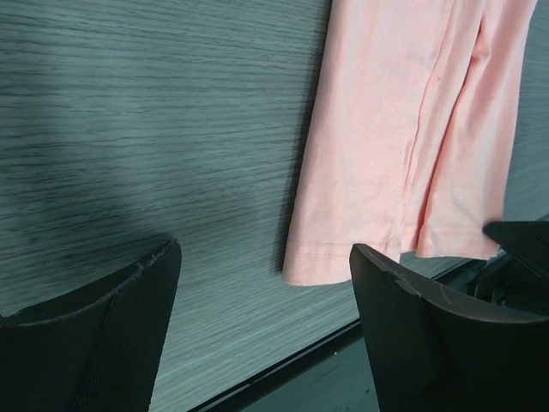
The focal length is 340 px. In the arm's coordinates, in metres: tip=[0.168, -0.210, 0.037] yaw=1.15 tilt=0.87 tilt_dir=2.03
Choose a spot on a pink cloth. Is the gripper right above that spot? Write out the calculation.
Pink cloth: pixel (407, 159)
Where the gripper would land: (237, 234)
Gap right in the image: about 0.140 m
Gap up in the image: about 0.029 m
Image right, in the arm's axes = (cos(yaw), sin(yaw)) = (cos(1.15), sin(1.15)) = (0.408, 0.913)
Image up, in the arm's axes = (-sin(yaw), cos(yaw)) = (-0.913, 0.408)
Move = gap right * image right + gap up * image up = 0.140 * (0.408, 0.913) + 0.029 * (-0.913, 0.408) = (0.031, 0.140) m
Target = tip + move = (0.168, -0.210) + (0.031, 0.140) = (0.199, -0.070) m
Distance to move = sqrt(0.031^2 + 0.140^2) = 0.143 m
Lined up (within 0.02 m)? 0.143 >= 0.02, so no
